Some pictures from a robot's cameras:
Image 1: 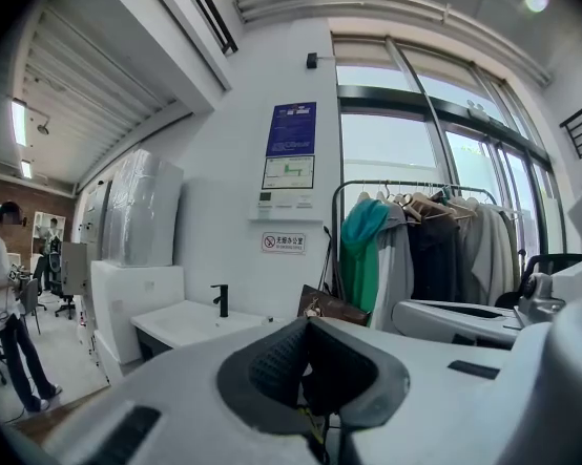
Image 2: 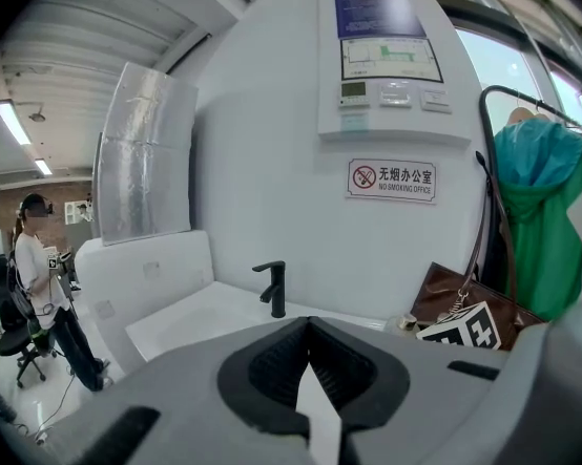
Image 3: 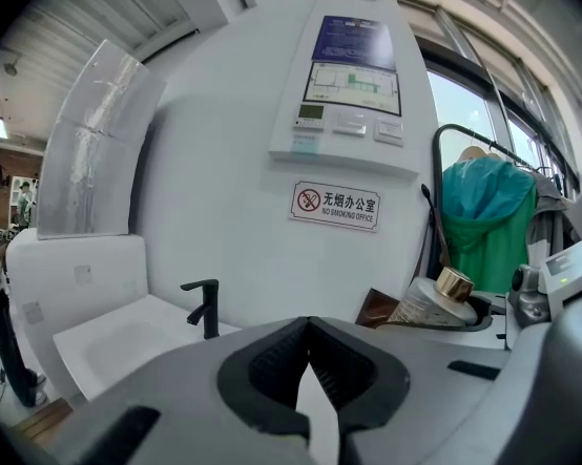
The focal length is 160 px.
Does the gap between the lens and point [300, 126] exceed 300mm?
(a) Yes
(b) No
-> (a) Yes
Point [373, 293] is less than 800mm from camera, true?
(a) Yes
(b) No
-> (a) Yes
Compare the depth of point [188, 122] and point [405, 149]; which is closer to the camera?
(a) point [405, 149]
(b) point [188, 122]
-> (a) point [405, 149]
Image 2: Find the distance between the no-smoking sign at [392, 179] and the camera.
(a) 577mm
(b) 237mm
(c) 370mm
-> (c) 370mm
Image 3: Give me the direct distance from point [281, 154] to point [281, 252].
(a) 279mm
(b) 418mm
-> (a) 279mm
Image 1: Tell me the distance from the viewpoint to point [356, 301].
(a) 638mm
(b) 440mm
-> (a) 638mm
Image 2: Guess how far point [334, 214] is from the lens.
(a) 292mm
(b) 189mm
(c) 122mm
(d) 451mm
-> (d) 451mm
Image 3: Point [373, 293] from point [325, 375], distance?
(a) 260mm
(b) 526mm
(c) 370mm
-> (c) 370mm
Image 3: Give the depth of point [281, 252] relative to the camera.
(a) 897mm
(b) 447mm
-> (b) 447mm
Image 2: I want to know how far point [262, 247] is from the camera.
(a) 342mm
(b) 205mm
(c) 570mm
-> (c) 570mm
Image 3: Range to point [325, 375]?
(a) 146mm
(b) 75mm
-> (b) 75mm
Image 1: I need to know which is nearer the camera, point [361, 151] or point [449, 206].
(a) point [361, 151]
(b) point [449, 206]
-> (b) point [449, 206]
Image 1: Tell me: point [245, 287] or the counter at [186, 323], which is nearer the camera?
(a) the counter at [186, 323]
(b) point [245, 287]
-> (a) the counter at [186, 323]
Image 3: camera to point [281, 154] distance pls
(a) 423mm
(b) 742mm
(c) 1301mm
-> (a) 423mm
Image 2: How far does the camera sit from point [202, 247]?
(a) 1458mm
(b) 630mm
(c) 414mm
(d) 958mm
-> (b) 630mm
